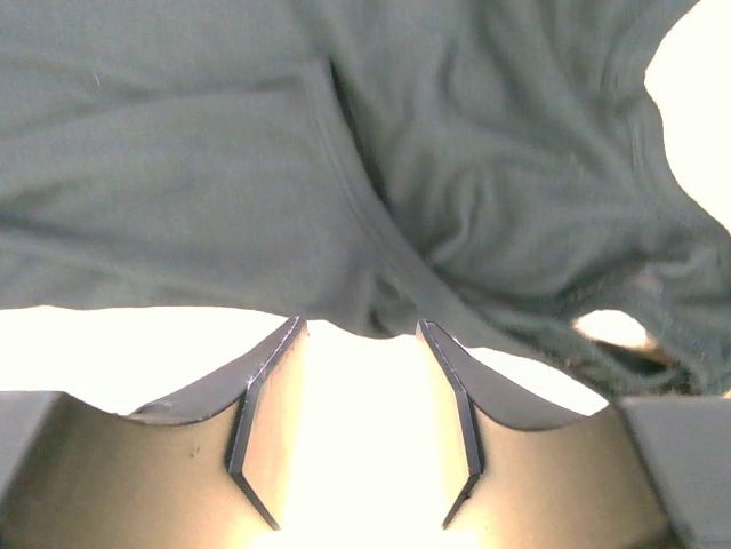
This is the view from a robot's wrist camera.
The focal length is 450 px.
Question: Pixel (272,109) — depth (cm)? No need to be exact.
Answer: 21 centimetres

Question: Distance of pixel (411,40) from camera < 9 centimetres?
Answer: no

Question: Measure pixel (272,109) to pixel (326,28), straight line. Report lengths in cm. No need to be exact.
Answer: 4 centimetres

